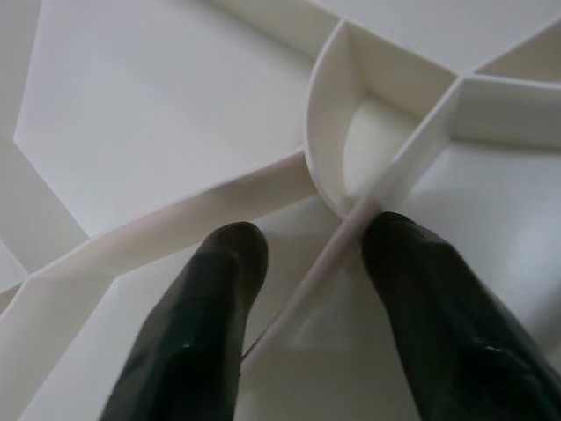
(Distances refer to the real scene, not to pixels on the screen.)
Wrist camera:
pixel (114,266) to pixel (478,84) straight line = 130mm
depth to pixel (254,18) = 126mm
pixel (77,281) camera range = 132mm
